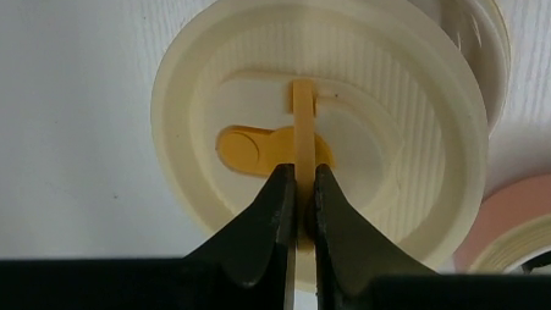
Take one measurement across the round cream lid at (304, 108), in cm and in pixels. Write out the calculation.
True size ≈ 11.1 cm
Edges: (154, 84), (487, 137)
Size in the image = √((487 - 154)² + (137 - 84)²) = 337 px
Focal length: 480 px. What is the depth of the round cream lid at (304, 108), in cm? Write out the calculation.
Depth = focal length × true size / size in the image = 480 × 11.1 / 337 = 15.8 cm
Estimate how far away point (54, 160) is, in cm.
30.2
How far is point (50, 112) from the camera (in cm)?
28.7
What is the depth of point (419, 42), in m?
0.14
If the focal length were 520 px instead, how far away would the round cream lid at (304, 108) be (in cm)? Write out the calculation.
Depth = focal length × true size / size in the image = 520 × 11.1 / 337 = 17.1 cm
